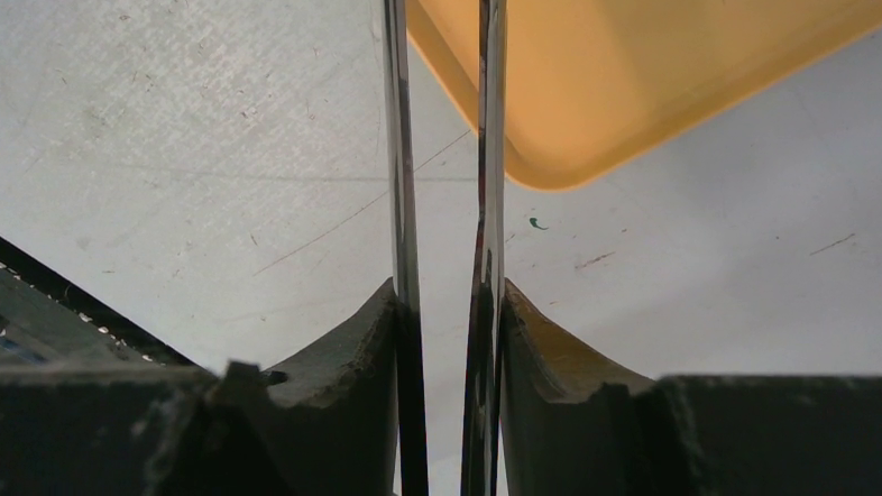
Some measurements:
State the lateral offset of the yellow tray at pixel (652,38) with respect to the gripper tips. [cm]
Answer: 9.1 centimetres to the right
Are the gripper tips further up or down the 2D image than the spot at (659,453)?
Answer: up
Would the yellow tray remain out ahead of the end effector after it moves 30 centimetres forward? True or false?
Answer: false
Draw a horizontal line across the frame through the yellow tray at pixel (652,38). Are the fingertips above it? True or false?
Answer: false
